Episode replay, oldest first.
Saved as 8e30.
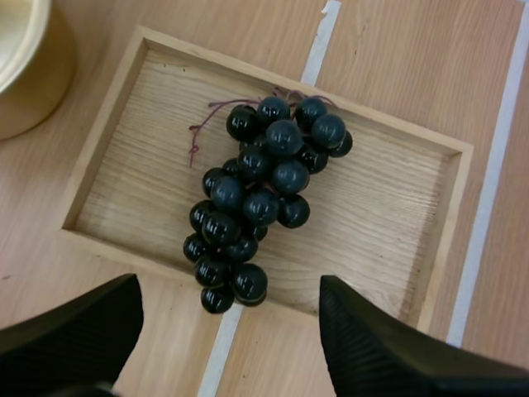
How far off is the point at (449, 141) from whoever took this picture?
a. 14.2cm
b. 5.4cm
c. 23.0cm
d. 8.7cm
c
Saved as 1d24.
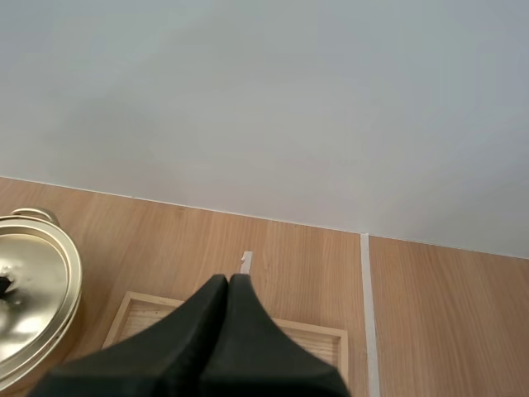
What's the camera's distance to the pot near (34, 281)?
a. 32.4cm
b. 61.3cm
a
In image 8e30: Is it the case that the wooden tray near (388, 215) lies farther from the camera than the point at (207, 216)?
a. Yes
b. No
a
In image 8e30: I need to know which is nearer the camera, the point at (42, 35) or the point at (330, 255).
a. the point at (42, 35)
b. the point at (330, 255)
a
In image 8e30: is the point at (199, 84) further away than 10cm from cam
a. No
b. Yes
b
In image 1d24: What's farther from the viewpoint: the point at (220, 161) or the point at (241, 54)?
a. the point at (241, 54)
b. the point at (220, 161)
b
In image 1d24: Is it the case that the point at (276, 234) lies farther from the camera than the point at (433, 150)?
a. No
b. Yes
b
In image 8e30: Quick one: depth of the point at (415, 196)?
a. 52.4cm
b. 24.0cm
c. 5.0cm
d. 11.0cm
b
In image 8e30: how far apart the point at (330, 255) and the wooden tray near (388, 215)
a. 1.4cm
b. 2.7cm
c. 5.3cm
c
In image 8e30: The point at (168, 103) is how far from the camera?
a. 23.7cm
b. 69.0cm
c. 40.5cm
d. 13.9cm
a
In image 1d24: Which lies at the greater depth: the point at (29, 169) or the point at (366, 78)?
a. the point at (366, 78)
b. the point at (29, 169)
b
